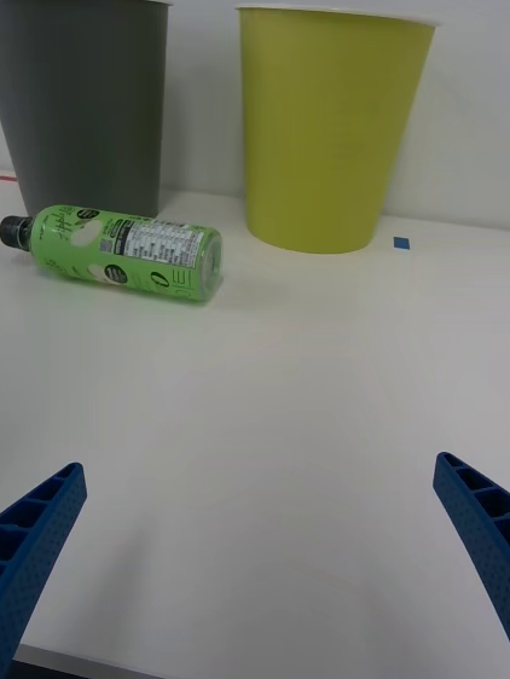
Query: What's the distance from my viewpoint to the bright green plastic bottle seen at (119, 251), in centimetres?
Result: 39.4
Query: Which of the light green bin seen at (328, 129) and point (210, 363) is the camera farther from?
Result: light green bin seen at (328, 129)
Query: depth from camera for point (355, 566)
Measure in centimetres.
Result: 22.1
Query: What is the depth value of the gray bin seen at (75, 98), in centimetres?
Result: 45.2
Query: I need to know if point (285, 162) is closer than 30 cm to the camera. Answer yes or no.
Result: No.
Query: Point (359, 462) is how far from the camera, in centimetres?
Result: 27.5
